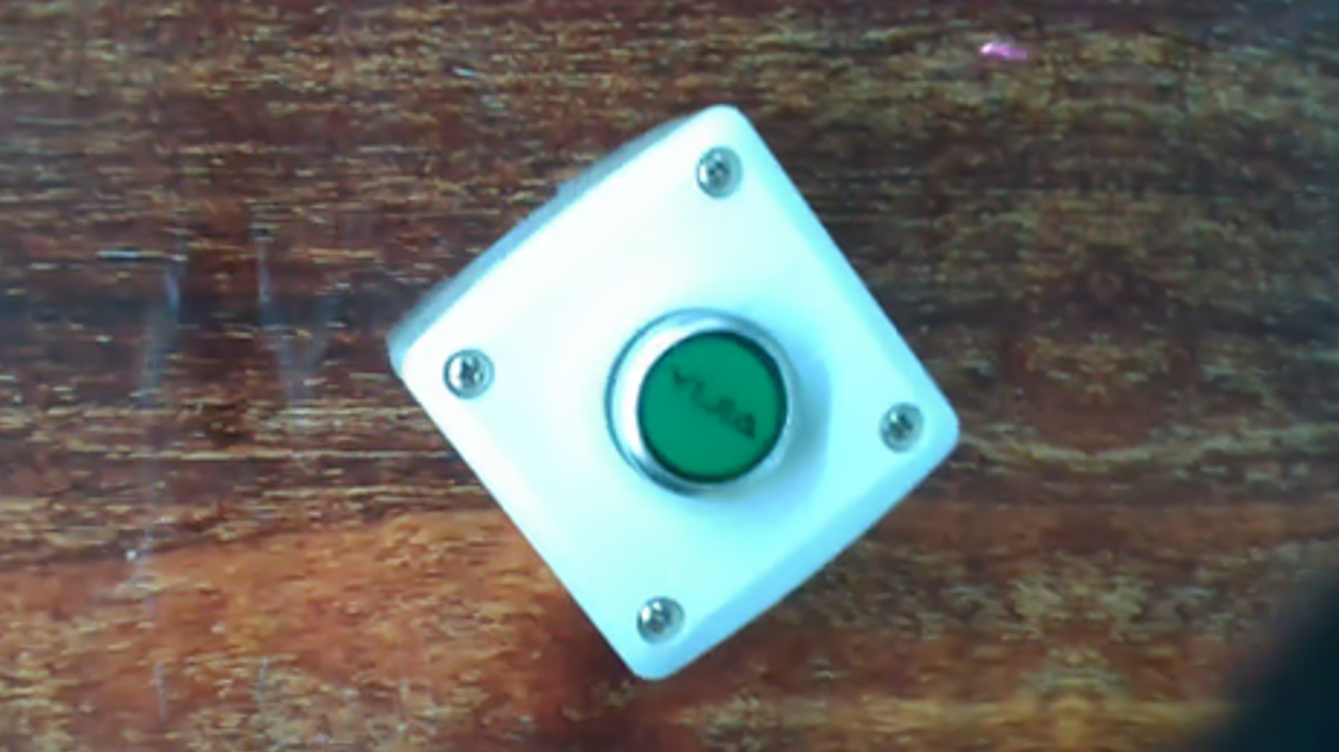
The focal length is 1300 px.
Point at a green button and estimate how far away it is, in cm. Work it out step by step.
Pixel: (715, 394)
Edges: (637, 406), (785, 406)
Size in the image = 785 - 637 = 148 px
Real size ≈ 2.3 cm
Depth = focal length * real size / size in the image = 1300 * 2.3 / 148 = 20.2 cm
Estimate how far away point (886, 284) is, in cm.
29.2
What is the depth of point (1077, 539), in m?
0.305
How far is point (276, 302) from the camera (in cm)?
27.5
